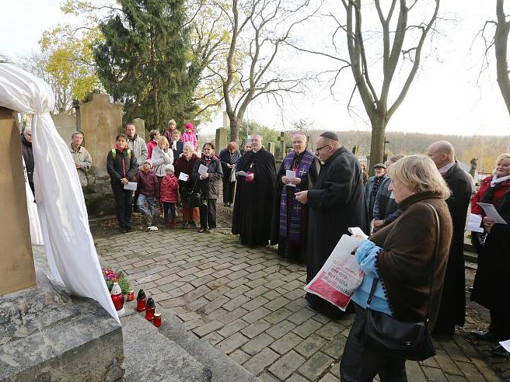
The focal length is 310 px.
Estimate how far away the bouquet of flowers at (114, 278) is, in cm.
341.4
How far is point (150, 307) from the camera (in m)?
3.104
